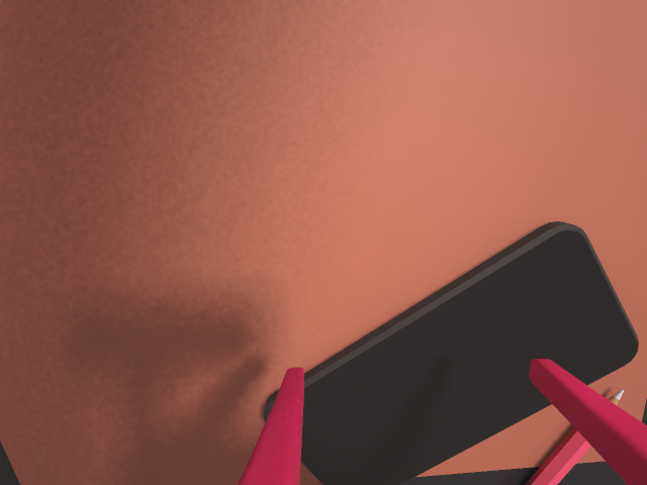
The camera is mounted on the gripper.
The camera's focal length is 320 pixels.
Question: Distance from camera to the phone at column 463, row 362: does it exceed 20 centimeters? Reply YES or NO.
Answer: NO.

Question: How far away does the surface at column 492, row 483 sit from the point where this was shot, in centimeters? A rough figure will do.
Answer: 16 centimeters.

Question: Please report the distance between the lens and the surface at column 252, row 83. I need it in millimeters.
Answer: 108 millimeters.

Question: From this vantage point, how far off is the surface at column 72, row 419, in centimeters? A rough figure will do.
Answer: 14 centimeters.

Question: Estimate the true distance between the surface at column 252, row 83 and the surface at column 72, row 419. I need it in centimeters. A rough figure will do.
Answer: 17 centimeters.

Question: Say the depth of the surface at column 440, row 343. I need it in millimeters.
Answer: 126 millimeters.

